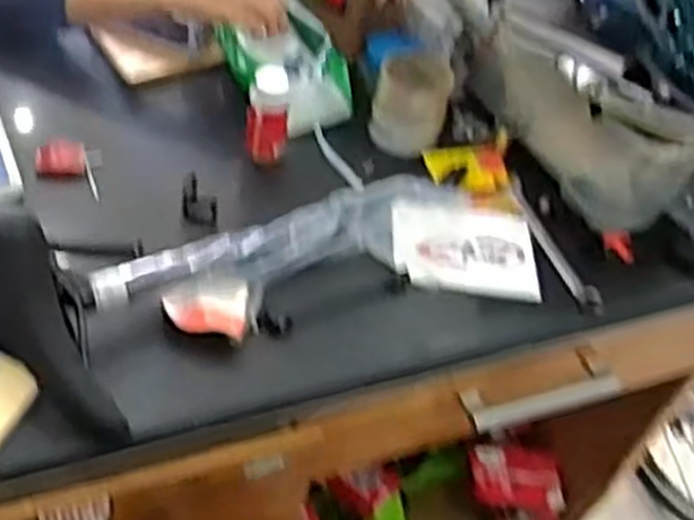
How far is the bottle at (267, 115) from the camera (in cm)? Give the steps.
Endpoints: (270, 64), (264, 166)
Physical span ≈ 11.3 cm
Apparent span = √((270 - 264)² + (166 - 64)²) = 102 px
Focal length ≈ 870 px
Distance = focal length × physical span / apparent span = 870 × 11.3 / 102 = 96.4 cm
